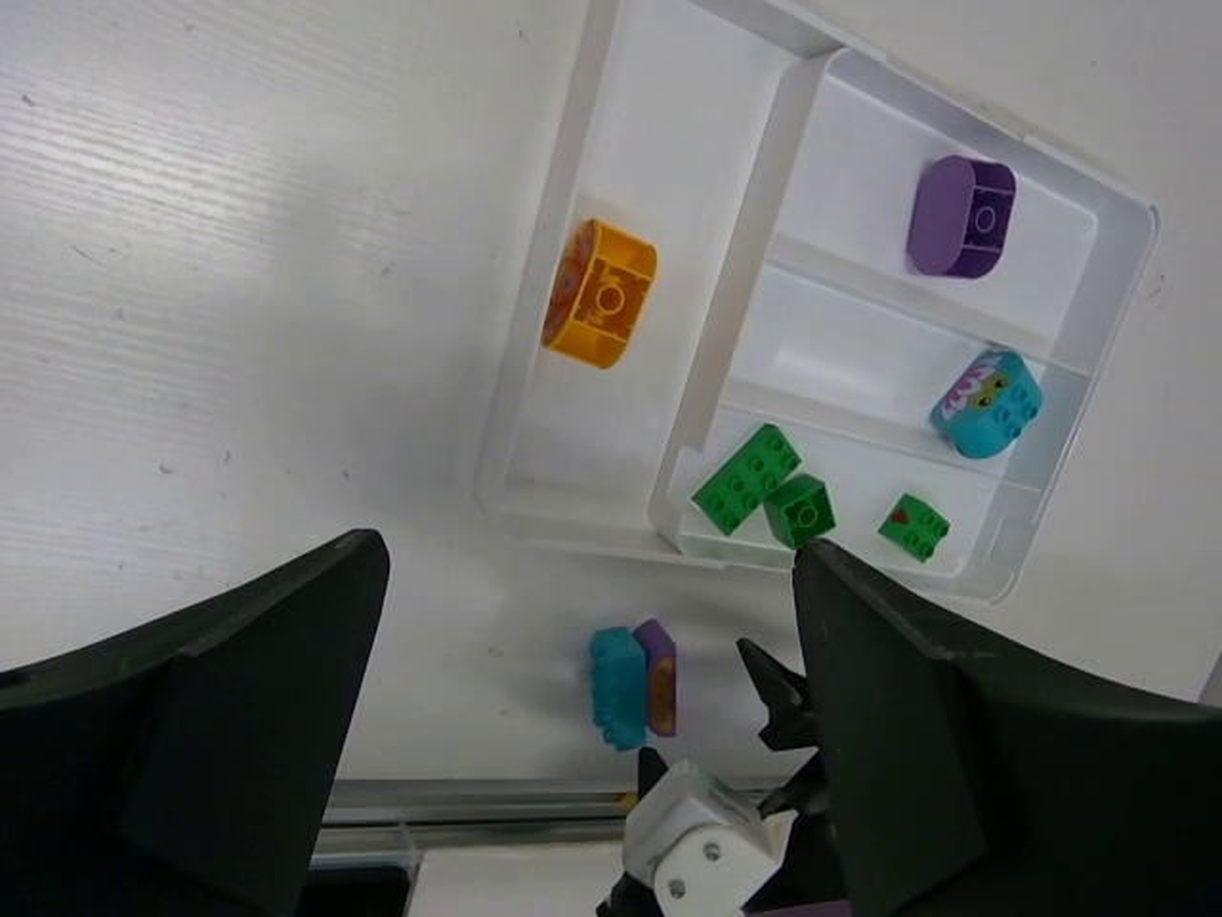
Compared to 13 cm, is the cyan lego at 995,400 wider? (Y/N)
Answer:
N.
What size is the green lego at 757,469 along its longest edge, in cm? Just the number.
Answer:
6
In the actual world, the cyan lego at 995,400 is how far from the purple lego at 965,195, in cm? Just the number.
Answer:
12
